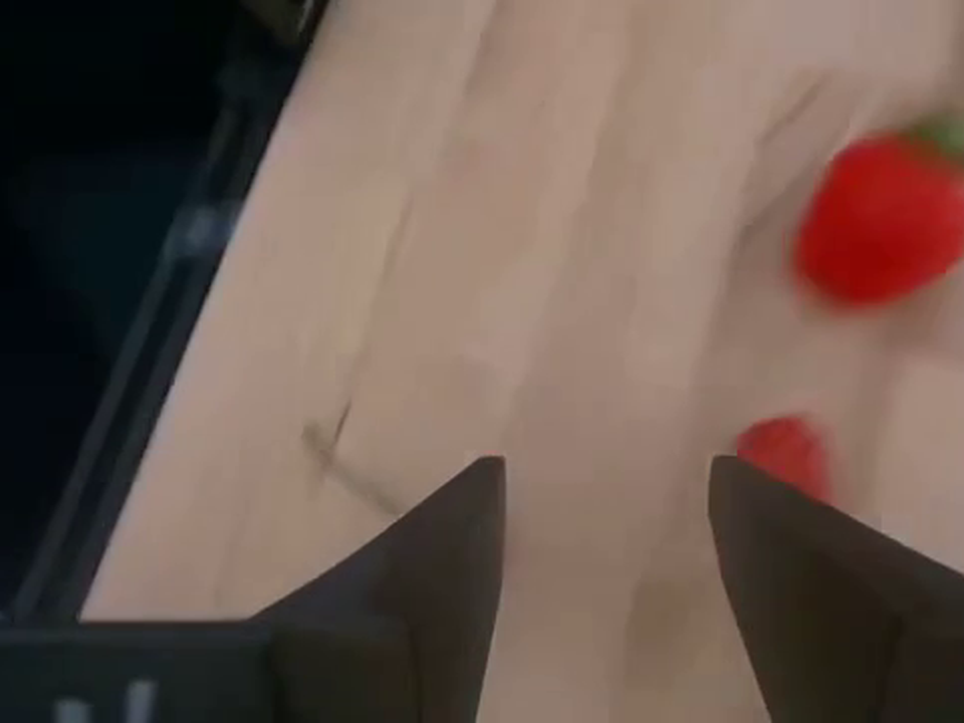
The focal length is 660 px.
Which sideways error, left or right from the camera's view, does the gripper have when the larger red strawberry at <892, 227> is the reference?
Answer:
left
Would the centre of the photo get closer to the larger red strawberry at <892, 227> if the larger red strawberry at <892, 227> were nudged slightly rightward?
Answer:
no
